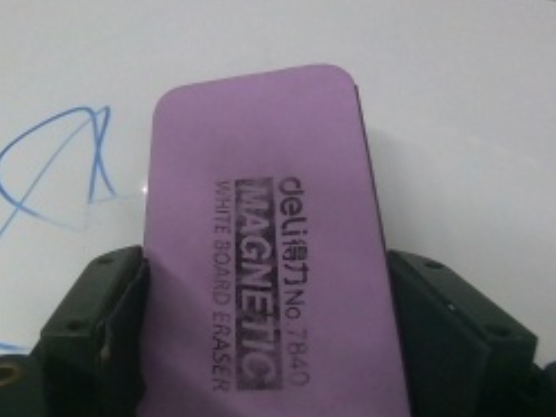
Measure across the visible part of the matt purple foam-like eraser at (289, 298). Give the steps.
Real size ~ 4.2 cm
Opposite edges: (149, 298), (391, 298)
Size in pixels = 391 - 149 = 242 px
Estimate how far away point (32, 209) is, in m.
0.153
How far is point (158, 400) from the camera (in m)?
0.082
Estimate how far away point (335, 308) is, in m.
0.082
